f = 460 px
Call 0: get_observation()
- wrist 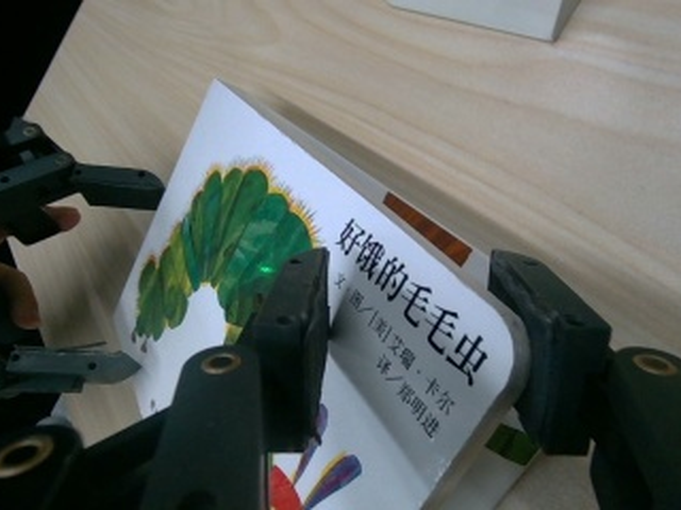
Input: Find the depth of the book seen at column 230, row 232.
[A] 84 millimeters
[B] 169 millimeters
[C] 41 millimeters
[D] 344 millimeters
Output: [B]
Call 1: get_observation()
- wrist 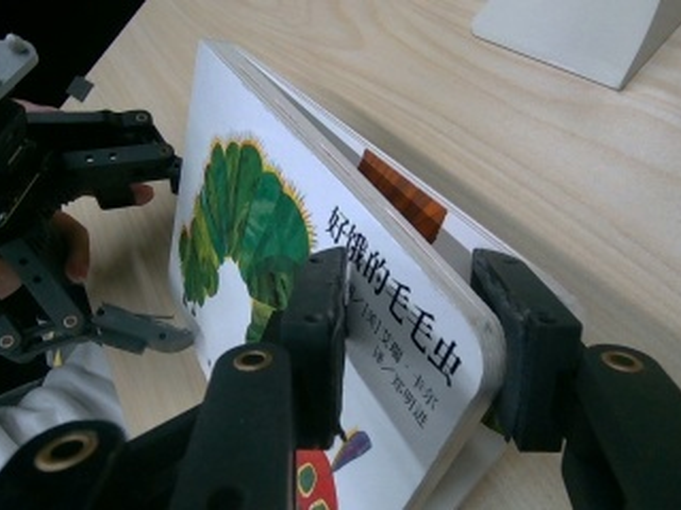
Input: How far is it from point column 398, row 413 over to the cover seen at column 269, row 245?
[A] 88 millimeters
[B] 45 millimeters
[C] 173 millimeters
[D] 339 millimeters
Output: [A]
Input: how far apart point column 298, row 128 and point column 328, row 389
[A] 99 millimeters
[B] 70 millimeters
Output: [A]
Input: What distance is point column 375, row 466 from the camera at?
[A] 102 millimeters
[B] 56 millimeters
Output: [A]
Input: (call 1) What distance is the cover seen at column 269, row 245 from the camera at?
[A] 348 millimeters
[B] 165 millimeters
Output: [B]
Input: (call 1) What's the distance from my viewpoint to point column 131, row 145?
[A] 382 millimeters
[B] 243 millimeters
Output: [B]
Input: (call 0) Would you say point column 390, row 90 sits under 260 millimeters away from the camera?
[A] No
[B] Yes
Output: [B]
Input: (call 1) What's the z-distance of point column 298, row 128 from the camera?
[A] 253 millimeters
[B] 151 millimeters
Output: [B]
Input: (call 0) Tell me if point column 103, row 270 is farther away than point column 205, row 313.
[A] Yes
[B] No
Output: [A]
